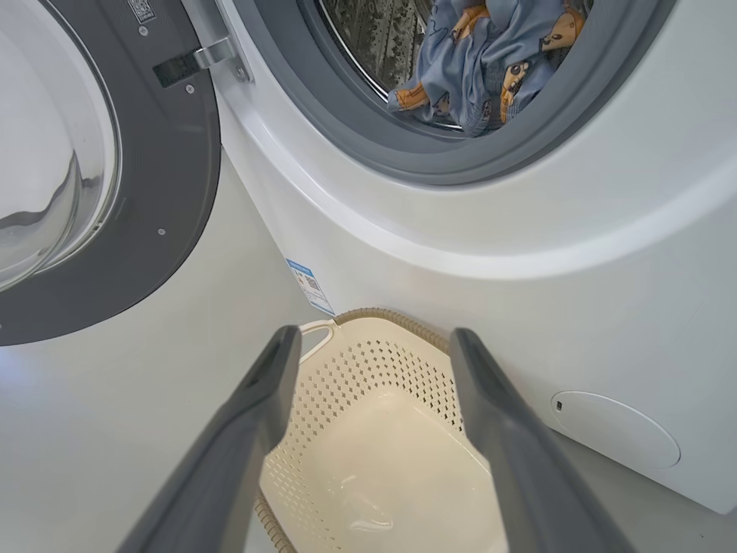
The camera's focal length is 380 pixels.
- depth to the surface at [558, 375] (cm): 32.5
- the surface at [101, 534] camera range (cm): 45.9
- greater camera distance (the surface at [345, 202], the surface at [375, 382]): surface at [375, 382]
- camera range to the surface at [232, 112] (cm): 40.4
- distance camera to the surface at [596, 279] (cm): 23.5
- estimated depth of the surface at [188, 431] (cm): 55.0
